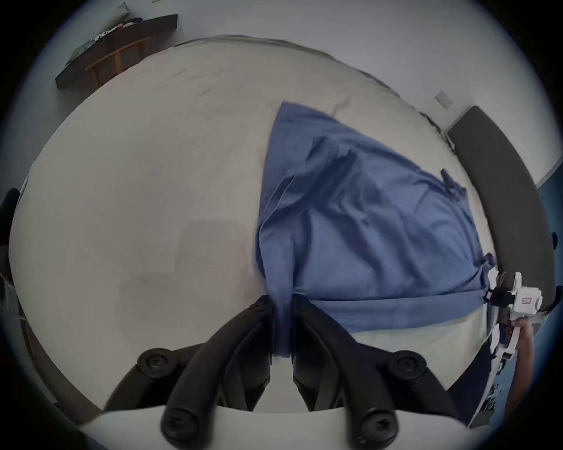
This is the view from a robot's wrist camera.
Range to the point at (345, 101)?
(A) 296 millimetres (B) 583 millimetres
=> A
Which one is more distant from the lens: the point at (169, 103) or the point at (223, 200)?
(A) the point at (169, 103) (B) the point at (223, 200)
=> A
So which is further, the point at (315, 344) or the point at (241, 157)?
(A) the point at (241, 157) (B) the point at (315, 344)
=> A
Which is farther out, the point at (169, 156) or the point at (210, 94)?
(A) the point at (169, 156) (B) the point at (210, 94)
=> B
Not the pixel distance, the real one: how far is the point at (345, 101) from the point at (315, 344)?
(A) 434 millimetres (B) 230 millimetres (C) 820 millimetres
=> A
